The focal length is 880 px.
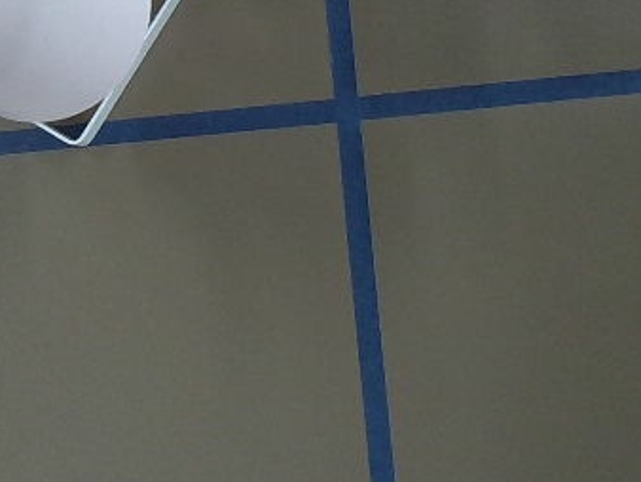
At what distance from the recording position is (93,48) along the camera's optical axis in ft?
0.817

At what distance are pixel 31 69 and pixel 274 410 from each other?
18.8 centimetres

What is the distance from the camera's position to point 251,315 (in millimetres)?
368

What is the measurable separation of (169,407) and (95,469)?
0.133ft

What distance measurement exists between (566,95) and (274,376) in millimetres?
166

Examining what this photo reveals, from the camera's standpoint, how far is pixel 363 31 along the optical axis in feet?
1.187

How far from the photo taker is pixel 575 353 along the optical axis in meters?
0.370

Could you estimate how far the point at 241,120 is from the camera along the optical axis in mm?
363

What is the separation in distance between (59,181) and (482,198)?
176 millimetres

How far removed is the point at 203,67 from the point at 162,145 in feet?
0.121

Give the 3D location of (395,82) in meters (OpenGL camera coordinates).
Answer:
(0.031, 0.065, -0.363)

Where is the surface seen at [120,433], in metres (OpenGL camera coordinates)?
(-0.083, -0.080, -0.369)

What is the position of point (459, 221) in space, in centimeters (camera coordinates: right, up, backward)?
(5.7, 0.8, -36.7)

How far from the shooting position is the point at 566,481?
0.373 metres

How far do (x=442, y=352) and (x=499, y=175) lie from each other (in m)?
0.076

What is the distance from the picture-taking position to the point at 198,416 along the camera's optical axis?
1.212 feet

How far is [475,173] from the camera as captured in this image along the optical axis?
36.6cm

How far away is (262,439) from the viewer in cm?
37.0
